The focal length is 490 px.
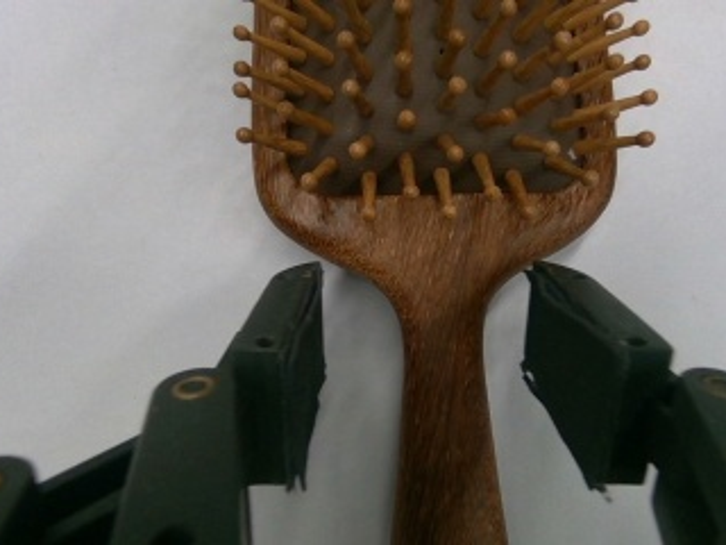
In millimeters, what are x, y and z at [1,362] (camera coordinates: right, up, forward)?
(-85, -21, 117)

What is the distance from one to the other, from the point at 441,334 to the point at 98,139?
99mm

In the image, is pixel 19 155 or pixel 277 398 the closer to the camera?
pixel 277 398

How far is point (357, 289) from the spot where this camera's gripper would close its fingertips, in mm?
16

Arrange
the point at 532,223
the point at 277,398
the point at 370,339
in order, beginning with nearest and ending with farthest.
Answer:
1. the point at 277,398
2. the point at 532,223
3. the point at 370,339

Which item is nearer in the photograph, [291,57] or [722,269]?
[291,57]

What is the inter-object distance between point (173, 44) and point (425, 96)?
7.4cm

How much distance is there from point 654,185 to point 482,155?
54 mm

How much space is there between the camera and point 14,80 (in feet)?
0.424

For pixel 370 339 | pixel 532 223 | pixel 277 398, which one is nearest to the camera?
pixel 277 398

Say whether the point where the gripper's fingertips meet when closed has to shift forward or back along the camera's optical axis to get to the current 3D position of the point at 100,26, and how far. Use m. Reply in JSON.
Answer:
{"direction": "forward", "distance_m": 0.019}

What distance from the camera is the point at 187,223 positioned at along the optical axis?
122 mm

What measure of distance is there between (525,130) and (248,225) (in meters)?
0.068

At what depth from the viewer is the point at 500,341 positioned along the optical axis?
116 millimetres

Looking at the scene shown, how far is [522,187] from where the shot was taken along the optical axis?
10.1 centimetres

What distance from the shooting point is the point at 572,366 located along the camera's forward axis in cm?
7.6

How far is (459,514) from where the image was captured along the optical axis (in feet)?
0.310

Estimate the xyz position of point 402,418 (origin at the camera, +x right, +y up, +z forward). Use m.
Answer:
(0.008, -0.030, 0.102)

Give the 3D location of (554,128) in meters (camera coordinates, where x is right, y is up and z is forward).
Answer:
(0.040, 0.030, 0.101)

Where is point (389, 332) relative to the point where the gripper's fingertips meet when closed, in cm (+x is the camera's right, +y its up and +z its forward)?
(-0.7, -0.8, 0.5)

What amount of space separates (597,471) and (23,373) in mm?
123

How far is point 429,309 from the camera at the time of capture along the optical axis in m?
0.102

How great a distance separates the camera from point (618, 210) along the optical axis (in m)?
0.122

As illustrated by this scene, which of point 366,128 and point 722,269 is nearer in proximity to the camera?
point 366,128

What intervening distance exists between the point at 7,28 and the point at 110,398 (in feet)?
0.335

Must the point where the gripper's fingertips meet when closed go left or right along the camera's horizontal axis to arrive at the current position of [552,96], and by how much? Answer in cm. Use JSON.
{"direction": "right", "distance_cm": 2.5}

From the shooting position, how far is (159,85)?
0.129 meters
